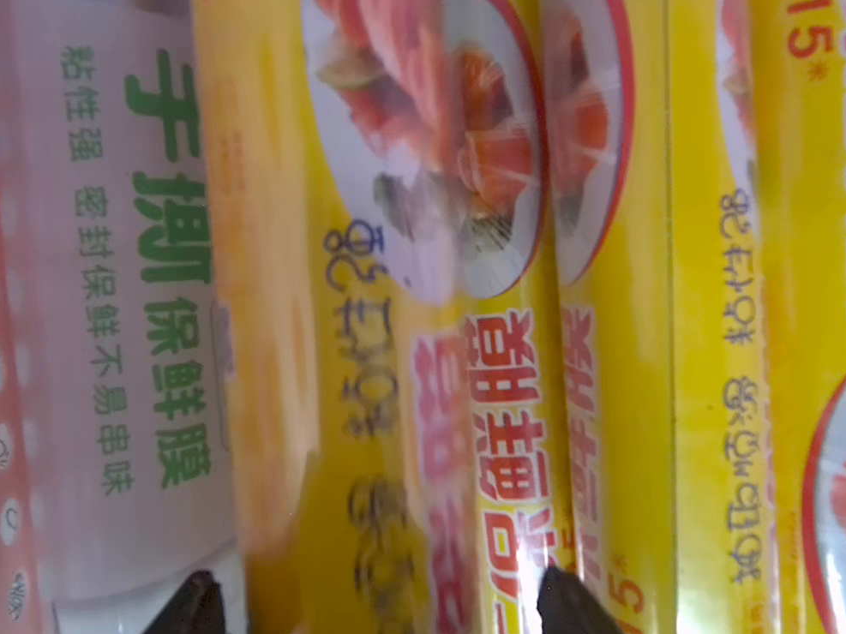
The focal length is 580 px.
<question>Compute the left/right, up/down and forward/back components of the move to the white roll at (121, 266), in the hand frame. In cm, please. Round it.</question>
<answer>Left: 5 centimetres, up: 4 centimetres, forward: 4 centimetres.</answer>
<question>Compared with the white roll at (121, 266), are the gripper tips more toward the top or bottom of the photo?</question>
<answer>Bottom.</answer>
